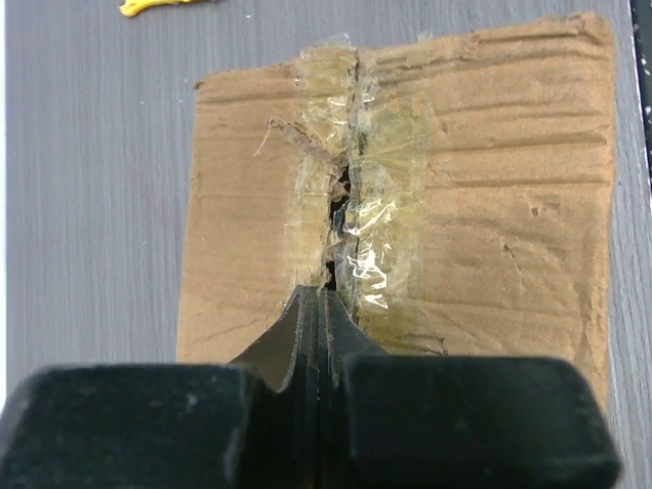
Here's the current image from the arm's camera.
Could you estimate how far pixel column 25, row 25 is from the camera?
about 0.546m
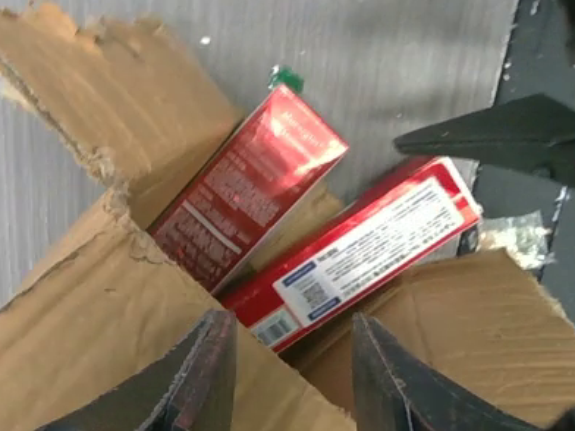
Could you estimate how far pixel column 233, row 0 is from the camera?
about 0.373m
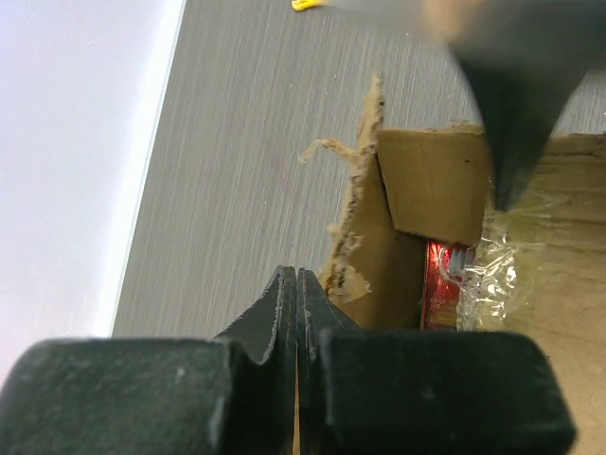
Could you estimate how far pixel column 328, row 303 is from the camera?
about 0.103m
